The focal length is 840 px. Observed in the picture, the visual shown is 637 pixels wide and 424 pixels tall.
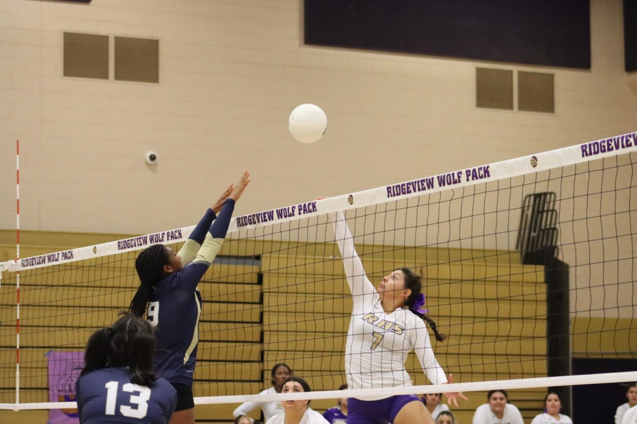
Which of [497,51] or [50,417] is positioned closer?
[50,417]

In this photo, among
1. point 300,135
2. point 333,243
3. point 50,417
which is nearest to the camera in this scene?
point 300,135

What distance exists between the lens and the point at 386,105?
14.8m

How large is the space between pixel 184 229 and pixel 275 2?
7882 millimetres

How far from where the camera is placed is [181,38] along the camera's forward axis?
45.2ft

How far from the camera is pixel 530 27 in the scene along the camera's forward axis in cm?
1562

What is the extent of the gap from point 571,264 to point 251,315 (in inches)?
245

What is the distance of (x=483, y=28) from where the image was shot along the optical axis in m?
15.4

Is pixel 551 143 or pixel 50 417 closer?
pixel 50 417

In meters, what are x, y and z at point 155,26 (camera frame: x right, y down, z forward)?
(-2.65, -3.02, 13.67)

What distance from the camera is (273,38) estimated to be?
14297mm

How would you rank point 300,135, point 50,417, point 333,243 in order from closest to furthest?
1. point 300,135
2. point 50,417
3. point 333,243

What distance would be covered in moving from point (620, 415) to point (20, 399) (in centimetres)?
827

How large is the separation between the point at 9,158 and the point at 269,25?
478 centimetres

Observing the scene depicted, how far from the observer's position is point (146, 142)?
13.4 metres

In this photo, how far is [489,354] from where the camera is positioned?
1305 cm

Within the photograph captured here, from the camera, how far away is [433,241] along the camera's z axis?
1480cm

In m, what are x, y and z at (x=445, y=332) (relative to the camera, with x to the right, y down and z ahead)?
(1.95, 1.85, 12.97)

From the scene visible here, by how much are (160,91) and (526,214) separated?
6.54 metres

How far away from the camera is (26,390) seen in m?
11.7

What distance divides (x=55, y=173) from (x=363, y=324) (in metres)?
8.24

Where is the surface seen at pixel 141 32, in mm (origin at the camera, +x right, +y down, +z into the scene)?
(-2852, -2912, 13594)
